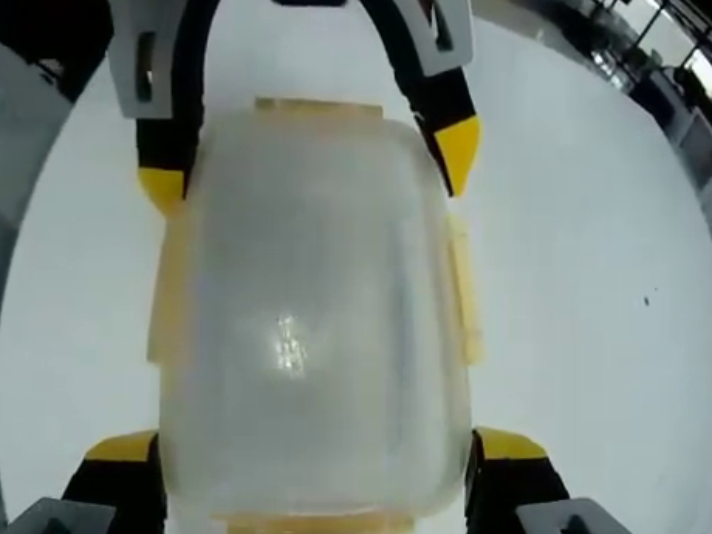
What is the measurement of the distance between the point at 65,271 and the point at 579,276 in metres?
0.394

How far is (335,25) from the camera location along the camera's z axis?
0.305 m

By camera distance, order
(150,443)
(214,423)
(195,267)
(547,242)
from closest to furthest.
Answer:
(150,443) → (214,423) → (195,267) → (547,242)

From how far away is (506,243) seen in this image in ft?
0.750

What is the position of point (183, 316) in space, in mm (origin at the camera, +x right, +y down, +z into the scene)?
(-69, 20, 117)

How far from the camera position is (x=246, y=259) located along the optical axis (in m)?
0.130

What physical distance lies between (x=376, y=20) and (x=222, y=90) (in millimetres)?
190

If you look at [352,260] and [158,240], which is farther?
[158,240]

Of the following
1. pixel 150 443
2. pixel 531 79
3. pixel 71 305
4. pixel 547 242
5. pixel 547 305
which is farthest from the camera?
pixel 531 79

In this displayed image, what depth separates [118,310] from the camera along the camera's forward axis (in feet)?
0.505

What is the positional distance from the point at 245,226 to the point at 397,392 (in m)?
0.092

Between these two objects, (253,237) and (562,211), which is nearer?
(253,237)

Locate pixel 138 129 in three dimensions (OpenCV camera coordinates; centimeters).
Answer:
(-8.5, -5.7, 10.2)

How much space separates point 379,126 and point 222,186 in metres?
0.090

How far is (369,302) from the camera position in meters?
0.133

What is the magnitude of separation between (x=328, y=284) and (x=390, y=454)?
7.2 centimetres

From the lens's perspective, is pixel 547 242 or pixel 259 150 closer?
pixel 259 150

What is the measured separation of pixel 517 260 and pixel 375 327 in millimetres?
152

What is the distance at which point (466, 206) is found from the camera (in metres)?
0.232

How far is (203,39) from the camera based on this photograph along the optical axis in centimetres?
9.4

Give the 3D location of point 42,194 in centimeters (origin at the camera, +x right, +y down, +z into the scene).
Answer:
(-24.4, -6.2, 16.5)

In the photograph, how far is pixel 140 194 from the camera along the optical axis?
18.3 cm

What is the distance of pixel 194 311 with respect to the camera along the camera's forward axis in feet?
0.388
